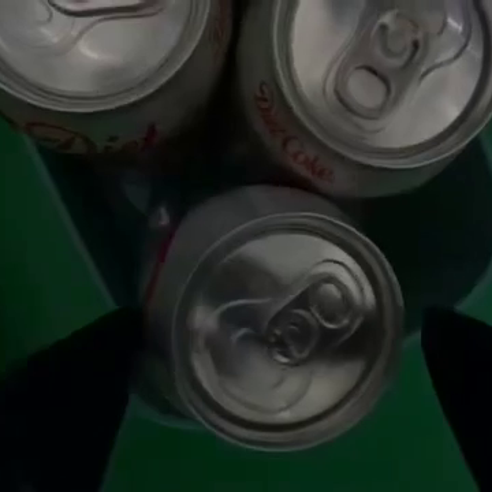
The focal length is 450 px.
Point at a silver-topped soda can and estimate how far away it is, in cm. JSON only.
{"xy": [375, 75], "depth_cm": 9.0}
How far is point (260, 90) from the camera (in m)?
0.097
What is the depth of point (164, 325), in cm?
9.7
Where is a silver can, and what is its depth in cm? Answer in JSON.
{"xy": [274, 302], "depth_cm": 9.5}
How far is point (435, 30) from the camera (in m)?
0.089
